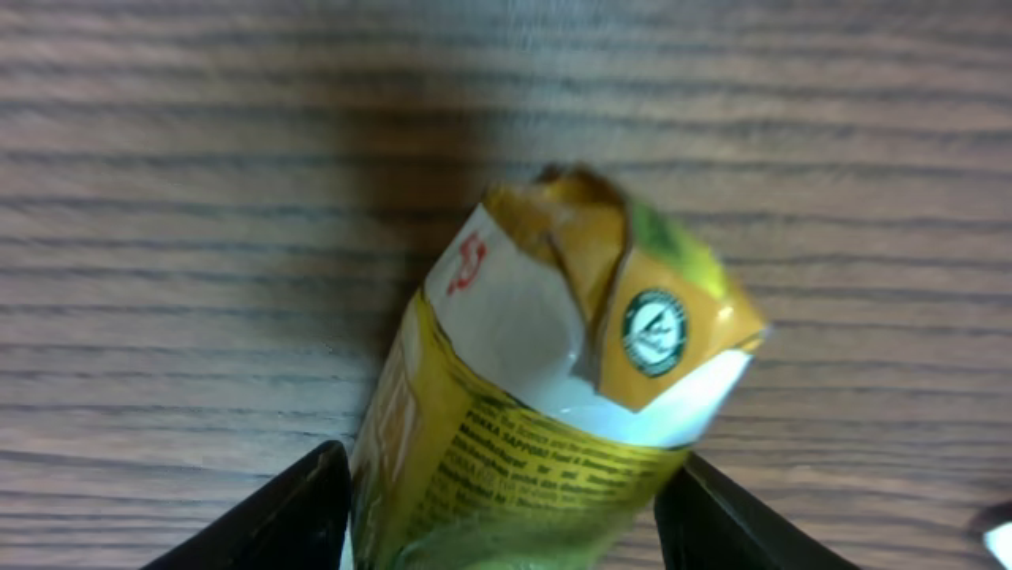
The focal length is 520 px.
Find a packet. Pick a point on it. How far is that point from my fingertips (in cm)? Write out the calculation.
Where the fingertips would meet: at (500, 471), depth ≈ 9.5 cm
Packet: at (581, 333), depth ≈ 7.1 cm
Forward = object depth − fingertip depth = 7.1 − 9.5 = -2.4 cm
Right of the fingertips ≈ 1.1 cm
Down from the fingertips ≈ -2.8 cm
Distance = √(forward² + right² + down²) = √((-2.4)² + 1.1² + (-2.8)²) = 3.8 cm
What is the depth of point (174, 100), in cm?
9.4
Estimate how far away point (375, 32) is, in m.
0.096
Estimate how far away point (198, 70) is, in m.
0.094
